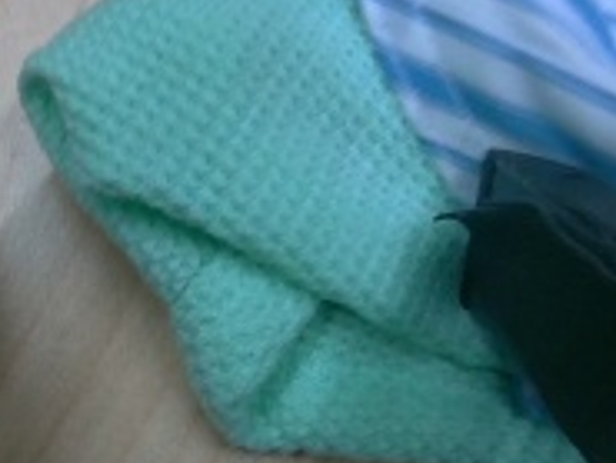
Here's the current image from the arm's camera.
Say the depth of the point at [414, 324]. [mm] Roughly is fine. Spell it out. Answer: ninety-five millimetres
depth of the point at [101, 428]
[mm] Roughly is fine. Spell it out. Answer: ninety-six millimetres
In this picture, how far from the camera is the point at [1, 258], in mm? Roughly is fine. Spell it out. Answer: one hundred one millimetres
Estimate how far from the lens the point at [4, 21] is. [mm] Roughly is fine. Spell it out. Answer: one hundred fifteen millimetres
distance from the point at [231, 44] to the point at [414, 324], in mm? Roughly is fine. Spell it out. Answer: forty-two millimetres
